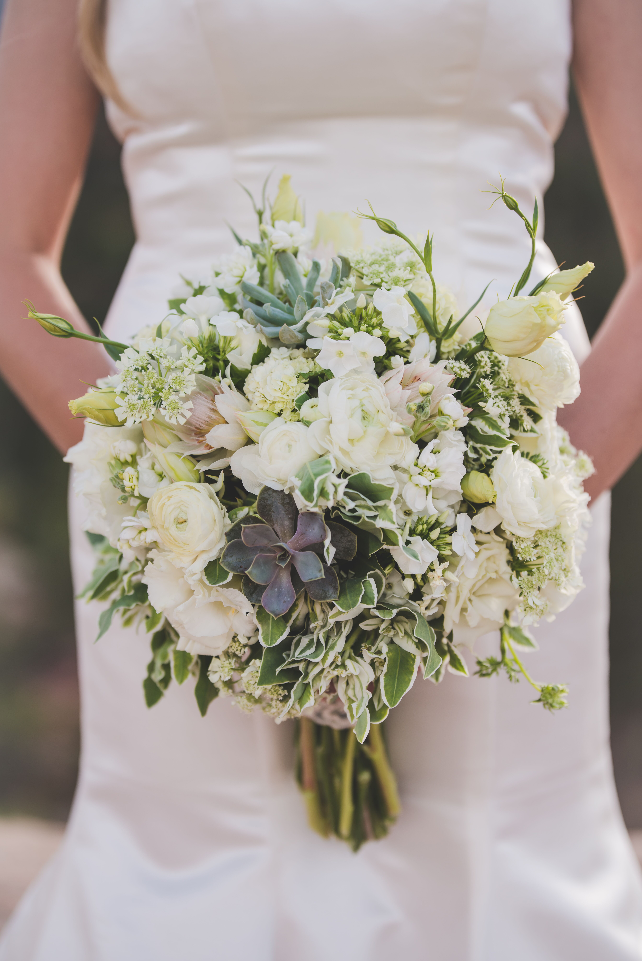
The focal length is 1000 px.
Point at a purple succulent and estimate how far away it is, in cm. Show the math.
Position in the image: (282, 554)
Edge pixels: (243, 518), (333, 599)
Size in pixels = √((333 - 243)² + (599 - 518)²) = 121 px
Actual size ≈ 7.2 cm
Depth = focal length × actual size / size in pixels = 1000 × 7.2 / 121 = 59.5 cm
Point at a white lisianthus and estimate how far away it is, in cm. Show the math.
Position in the image: (197, 608)
Edge pixels: (144, 572), (248, 636)
Size in pixels = √((248 - 144)² + (636 - 572)²) = 122 px
Actual size ≈ 7.7 cm
Depth = focal length × actual size / size in pixels = 1000 × 7.7 / 122 = 63.1 cm
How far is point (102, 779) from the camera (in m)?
0.934
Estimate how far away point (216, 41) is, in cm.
82.9
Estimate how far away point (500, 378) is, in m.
0.633
